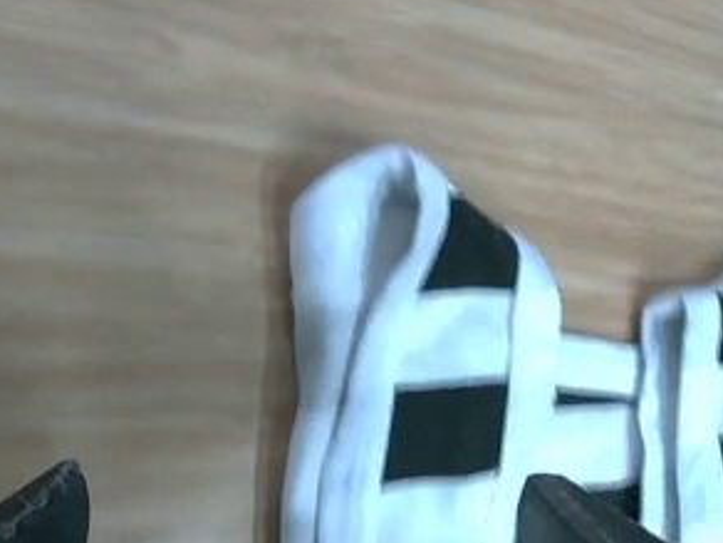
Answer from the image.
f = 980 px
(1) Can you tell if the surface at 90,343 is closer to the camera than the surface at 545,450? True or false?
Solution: true
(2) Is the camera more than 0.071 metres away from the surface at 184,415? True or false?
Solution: true
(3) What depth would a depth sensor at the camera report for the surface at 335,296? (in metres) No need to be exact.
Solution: 0.18
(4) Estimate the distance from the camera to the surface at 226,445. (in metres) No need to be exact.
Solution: 0.17
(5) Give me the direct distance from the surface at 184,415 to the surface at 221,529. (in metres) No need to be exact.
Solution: 0.02
